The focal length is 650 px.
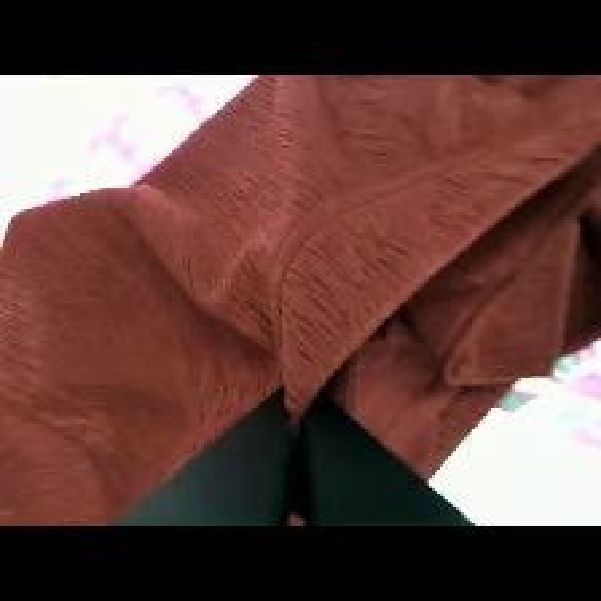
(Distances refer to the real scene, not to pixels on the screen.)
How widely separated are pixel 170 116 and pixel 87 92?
0.04 meters

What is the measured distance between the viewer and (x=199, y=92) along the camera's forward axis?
32.3 cm

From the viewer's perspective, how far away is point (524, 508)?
35.9 cm

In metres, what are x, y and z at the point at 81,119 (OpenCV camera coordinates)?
(-0.100, -0.097, 0.326)

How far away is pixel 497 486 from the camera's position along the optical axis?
35.7 centimetres

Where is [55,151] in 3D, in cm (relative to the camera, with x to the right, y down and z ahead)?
(-11.5, -8.1, 32.9)

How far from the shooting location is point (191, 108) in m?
0.32

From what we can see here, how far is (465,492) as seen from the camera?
35.7 centimetres

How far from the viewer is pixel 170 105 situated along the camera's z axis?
1.064ft

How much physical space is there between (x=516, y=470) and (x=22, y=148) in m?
0.31

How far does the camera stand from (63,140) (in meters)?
0.33

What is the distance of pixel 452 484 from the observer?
35.6 cm

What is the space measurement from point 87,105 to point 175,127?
0.151 ft

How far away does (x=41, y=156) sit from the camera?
329 mm

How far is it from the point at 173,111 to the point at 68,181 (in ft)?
0.21

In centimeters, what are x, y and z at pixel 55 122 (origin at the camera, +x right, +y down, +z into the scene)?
(-11.4, -9.6, 32.6)
